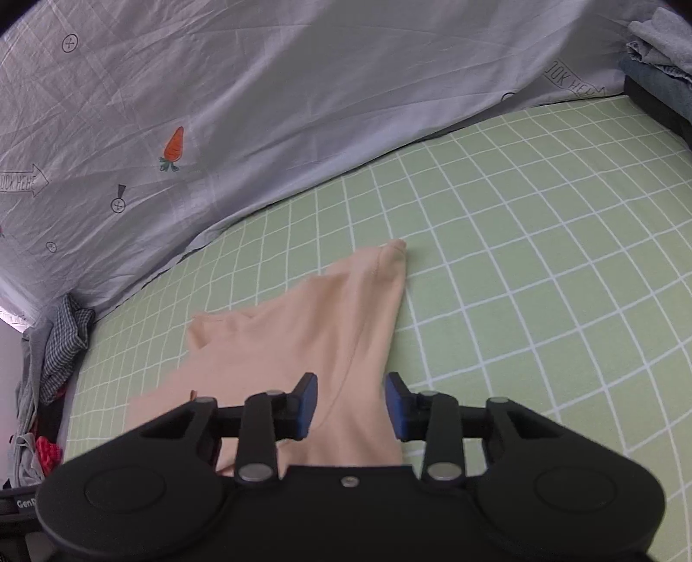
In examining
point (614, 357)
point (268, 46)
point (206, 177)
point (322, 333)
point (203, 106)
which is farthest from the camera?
point (206, 177)

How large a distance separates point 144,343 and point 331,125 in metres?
0.390

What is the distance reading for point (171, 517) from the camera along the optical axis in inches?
1.51

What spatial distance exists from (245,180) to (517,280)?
361 mm

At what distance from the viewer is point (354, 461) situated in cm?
18.5

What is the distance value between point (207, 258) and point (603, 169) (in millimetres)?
509

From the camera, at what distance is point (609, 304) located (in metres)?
0.179

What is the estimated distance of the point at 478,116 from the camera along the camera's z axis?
1.133 feet

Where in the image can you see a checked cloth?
(64, 342)

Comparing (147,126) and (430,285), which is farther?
(147,126)

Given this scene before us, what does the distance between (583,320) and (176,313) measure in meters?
0.444

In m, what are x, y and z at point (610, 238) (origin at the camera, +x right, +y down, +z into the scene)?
(0.213, -0.051, 0.202)

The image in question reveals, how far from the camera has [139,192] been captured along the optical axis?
15.24 inches

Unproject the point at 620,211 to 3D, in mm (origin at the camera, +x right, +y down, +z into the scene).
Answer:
(240, -80, 209)

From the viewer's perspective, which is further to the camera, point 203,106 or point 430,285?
point 203,106

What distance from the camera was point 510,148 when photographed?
0.306 meters

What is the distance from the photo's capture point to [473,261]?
0.248 m

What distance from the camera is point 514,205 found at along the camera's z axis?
262 mm
